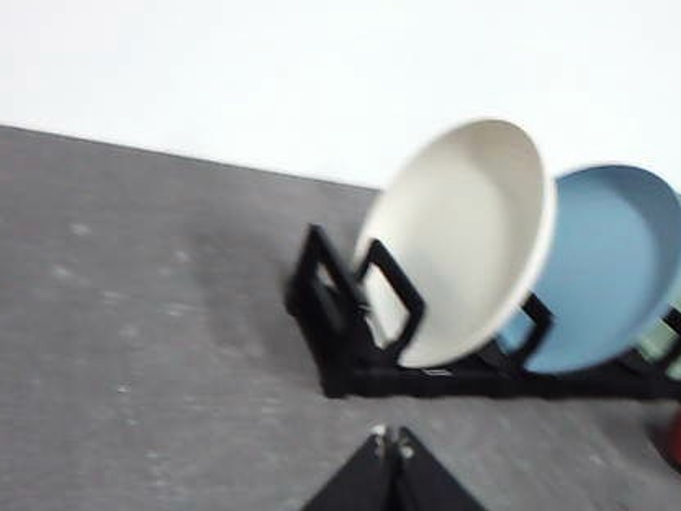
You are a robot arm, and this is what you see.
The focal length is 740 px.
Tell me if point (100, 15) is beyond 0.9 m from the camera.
No.
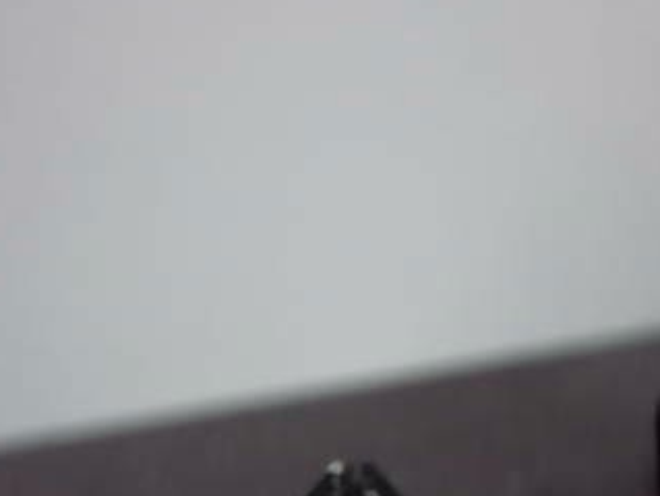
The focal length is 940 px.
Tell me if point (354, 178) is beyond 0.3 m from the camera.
Yes.
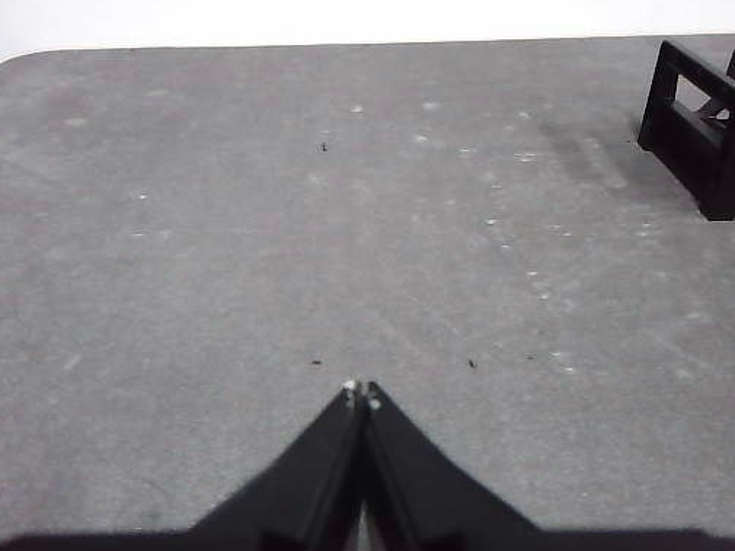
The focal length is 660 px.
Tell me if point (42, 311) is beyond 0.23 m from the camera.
Yes.
